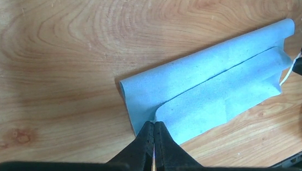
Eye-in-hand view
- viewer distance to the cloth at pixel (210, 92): 17 cm
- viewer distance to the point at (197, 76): 16 cm
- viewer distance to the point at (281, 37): 18 cm
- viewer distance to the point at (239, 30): 16 cm
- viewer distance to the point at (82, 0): 11 cm
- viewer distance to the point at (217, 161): 21 cm
